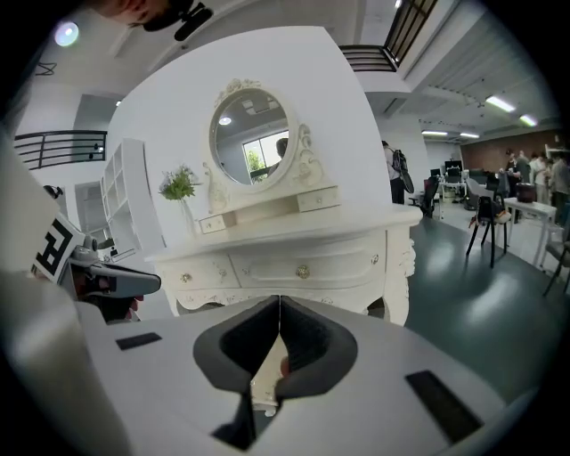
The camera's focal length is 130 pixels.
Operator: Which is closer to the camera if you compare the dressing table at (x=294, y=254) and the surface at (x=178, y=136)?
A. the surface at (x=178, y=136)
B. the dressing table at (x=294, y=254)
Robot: B
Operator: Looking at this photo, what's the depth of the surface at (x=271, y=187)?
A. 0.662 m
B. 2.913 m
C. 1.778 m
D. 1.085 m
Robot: A
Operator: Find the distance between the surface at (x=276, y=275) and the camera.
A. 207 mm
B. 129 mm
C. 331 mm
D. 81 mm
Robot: C
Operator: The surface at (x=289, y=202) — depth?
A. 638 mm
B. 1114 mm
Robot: A
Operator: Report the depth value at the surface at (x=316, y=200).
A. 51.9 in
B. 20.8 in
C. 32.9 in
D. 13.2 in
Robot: B
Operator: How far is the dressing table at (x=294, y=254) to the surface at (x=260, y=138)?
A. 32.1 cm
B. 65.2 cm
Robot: B
